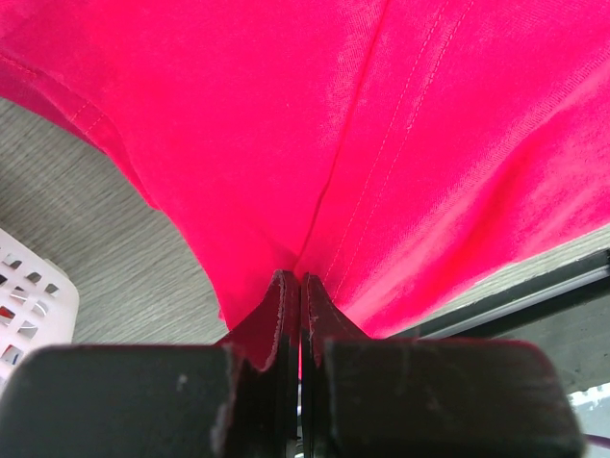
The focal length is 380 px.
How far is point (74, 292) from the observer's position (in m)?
0.192

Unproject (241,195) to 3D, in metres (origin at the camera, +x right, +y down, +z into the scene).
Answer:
(-0.028, -0.015, 0.166)

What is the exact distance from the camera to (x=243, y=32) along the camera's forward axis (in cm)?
13.3

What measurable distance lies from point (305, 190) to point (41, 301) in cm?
12.8

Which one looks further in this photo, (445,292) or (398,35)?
(445,292)

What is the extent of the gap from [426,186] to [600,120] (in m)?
0.078

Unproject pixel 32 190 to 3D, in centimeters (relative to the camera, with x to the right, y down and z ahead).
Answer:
(-13.0, -1.9, 17.9)

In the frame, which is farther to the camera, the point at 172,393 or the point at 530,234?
the point at 530,234

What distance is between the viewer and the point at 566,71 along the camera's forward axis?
141 millimetres

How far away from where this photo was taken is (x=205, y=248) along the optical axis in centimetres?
17.3

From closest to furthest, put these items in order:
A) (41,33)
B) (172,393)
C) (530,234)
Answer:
(172,393) < (41,33) < (530,234)

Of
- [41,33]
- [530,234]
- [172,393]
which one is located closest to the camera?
[172,393]

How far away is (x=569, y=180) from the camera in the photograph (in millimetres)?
166

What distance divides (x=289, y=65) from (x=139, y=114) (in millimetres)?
61

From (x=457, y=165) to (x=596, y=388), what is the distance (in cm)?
26.1

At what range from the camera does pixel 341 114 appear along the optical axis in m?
0.151

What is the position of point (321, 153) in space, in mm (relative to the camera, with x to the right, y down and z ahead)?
(7, -32, 159)

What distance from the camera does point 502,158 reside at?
0.525 ft

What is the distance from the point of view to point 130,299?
0.225 meters

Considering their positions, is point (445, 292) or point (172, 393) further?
point (445, 292)

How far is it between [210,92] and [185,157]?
29mm

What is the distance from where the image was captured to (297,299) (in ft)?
0.355

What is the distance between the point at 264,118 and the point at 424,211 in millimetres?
78
